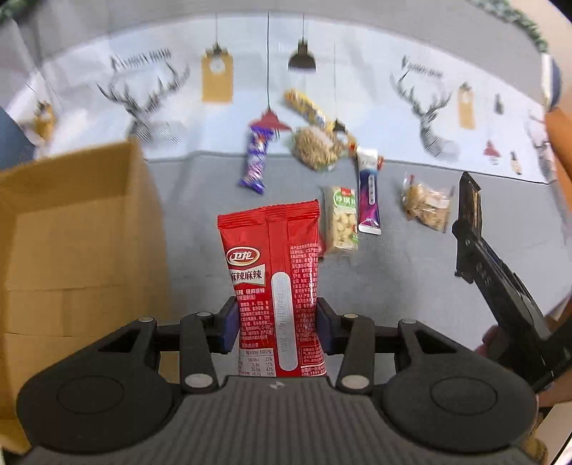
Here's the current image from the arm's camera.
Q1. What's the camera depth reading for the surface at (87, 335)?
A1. 0.288 meters

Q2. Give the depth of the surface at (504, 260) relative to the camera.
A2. 0.528 meters

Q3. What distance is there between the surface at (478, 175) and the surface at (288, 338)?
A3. 0.758 meters

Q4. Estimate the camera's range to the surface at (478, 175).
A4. 0.585 meters

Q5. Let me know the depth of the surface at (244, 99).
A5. 0.460 meters

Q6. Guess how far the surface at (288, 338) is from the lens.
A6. 0.130 meters

